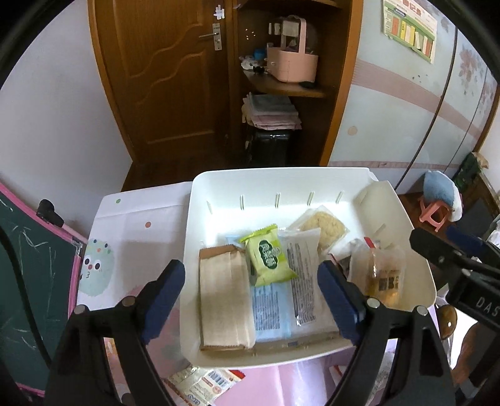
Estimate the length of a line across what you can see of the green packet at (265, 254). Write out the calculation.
Physical size ≈ 6.6 cm
Edges: (256, 230), (276, 282)
Apparent size = sqrt((276 - 256)^2 + (282 - 230)^2) = 56 px
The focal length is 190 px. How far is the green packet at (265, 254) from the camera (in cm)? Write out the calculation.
Depth = focal length * physical size / apparent size = 190 * 6.6 / 56 = 22.4 cm
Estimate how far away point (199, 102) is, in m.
1.11
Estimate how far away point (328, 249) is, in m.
0.26
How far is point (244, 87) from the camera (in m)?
1.05
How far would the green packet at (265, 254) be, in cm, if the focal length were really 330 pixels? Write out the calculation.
Depth = focal length * physical size / apparent size = 330 * 6.6 / 56 = 38.9 cm
